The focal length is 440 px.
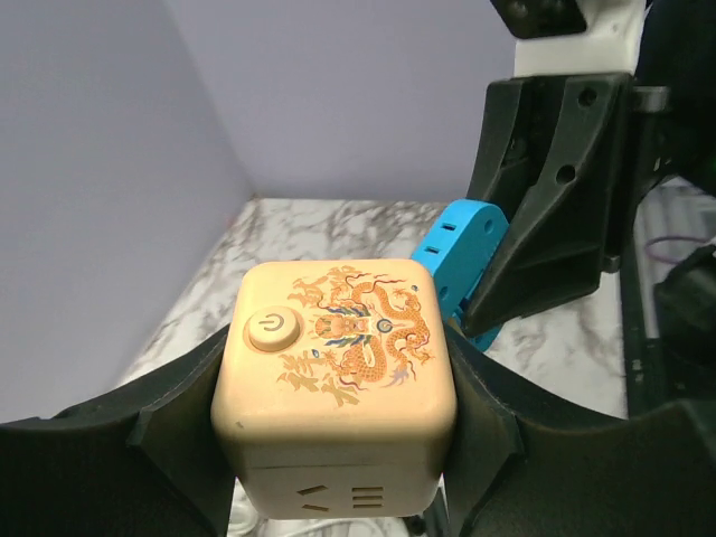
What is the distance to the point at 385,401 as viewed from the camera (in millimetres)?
97

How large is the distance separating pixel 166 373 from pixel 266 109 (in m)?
0.818

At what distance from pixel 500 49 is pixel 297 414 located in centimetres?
67.6

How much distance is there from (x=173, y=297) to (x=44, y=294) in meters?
0.236

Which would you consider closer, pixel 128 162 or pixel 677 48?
pixel 677 48

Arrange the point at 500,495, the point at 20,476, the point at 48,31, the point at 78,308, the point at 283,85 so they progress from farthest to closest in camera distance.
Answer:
the point at 283,85 → the point at 78,308 → the point at 48,31 → the point at 500,495 → the point at 20,476

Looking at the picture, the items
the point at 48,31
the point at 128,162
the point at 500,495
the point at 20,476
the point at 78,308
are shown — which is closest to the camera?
the point at 20,476

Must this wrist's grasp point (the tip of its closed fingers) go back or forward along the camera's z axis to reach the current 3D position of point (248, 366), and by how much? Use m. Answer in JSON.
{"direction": "back", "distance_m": 0.046}

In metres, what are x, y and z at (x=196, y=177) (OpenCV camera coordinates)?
(-0.314, -0.183, 0.829)

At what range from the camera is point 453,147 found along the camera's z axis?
77.0cm

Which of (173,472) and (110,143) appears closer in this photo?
(173,472)

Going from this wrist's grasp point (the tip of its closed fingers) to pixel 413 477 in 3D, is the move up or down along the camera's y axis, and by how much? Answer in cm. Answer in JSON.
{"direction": "down", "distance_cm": 3.2}

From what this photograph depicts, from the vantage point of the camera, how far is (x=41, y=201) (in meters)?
0.571

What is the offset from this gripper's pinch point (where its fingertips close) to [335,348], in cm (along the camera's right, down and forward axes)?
(0.0, -0.1, -4.2)

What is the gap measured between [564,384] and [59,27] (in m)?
0.793

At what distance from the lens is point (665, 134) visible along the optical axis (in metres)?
0.222

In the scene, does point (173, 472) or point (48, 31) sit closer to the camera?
point (173, 472)

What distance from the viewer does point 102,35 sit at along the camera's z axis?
625mm

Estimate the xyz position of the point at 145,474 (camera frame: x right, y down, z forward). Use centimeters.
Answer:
(-3.5, 3.2, 7.0)

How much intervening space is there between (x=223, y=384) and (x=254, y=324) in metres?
0.017

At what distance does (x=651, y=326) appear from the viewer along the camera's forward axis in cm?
56.5

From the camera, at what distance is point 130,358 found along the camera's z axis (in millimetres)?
727

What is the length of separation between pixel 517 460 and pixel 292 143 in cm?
87.4

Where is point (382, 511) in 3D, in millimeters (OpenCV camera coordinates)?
(6, 68, 125)

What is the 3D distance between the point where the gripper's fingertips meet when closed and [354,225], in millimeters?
692

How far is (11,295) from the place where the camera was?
0.547m

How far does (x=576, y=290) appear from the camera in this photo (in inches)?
8.57
